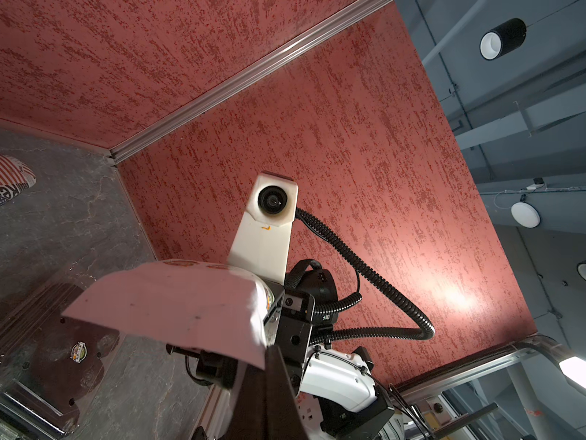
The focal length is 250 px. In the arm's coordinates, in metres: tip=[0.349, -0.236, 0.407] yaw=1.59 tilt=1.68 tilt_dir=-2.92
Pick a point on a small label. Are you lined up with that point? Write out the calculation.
Small label: at (78, 353)
Where the gripper would land, going straight down: left of the picture
Error right in the picture ≈ 0.039 m
Error up in the picture ≈ 0.205 m
Picture right, in the arm's axes = (cos(yaw), sin(yaw)) = (cos(1.59), sin(1.59)) = (-0.019, 1.000)
Picture up, in the arm's axes = (-sin(yaw), cos(yaw)) = (-1.000, -0.019)
Move = error right × picture right + error up × picture up = 0.039 × (-0.019, 1.000) + 0.205 × (-1.000, -0.019) = (-0.206, 0.035) m
New position = tip + move = (0.349, -0.236) + (-0.206, 0.035) = (0.143, -0.201) m
Distance to move = √((-0.206)² + 0.035²) = 0.209 m
Lined up (within 0.02 m)? 0.209 ≥ 0.02, so no
